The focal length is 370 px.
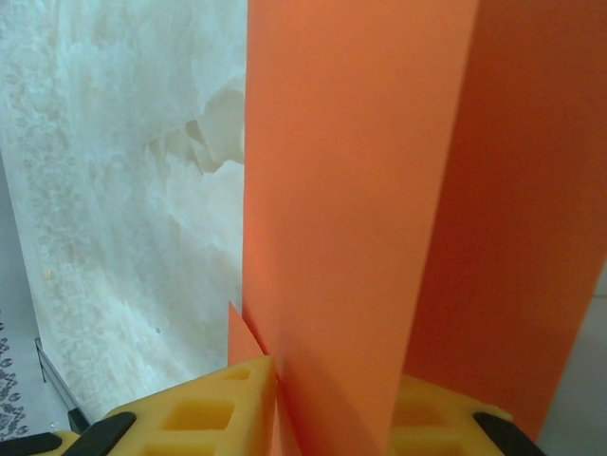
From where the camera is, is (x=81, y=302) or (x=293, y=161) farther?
(x=81, y=302)

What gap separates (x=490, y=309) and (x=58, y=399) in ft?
2.02

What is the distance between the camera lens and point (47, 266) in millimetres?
395

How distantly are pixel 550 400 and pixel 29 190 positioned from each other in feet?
1.54

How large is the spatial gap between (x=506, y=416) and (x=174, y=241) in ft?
0.47

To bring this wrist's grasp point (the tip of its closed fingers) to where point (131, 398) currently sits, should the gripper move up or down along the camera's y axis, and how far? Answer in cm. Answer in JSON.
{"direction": "down", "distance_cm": 8.5}

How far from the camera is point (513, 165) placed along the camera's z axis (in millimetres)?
67

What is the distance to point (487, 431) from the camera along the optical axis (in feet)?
0.19

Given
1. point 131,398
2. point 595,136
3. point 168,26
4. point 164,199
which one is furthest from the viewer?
point 131,398

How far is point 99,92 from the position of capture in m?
0.20

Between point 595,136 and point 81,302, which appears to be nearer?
point 595,136

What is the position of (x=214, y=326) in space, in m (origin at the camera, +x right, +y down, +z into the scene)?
(-0.038, 0.040, 0.159)

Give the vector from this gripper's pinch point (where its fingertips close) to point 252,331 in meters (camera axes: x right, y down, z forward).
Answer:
(-0.018, -0.002, 0.031)

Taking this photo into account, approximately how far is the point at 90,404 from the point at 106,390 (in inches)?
3.41

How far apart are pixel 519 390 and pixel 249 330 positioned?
0.08 m

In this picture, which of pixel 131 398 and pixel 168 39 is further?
pixel 131 398

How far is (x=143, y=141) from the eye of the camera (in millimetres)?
174

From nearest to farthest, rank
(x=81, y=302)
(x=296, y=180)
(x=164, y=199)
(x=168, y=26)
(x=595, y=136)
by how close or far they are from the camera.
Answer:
1. (x=595, y=136)
2. (x=296, y=180)
3. (x=168, y=26)
4. (x=164, y=199)
5. (x=81, y=302)

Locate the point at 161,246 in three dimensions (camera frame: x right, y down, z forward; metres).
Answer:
(-0.069, 0.007, 0.182)

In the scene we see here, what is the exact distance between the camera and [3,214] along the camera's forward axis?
0.51 metres

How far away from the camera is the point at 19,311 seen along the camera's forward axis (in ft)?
1.81

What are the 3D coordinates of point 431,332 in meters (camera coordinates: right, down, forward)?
(0.028, 0.022, 0.083)

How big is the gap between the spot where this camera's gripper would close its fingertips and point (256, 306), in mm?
33

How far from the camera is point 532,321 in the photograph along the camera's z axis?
2.73 inches

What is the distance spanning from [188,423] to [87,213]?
0.759ft

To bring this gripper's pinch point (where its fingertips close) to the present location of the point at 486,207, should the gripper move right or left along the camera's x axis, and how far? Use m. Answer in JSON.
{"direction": "right", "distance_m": 0.034}

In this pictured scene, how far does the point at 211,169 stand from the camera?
13.8cm
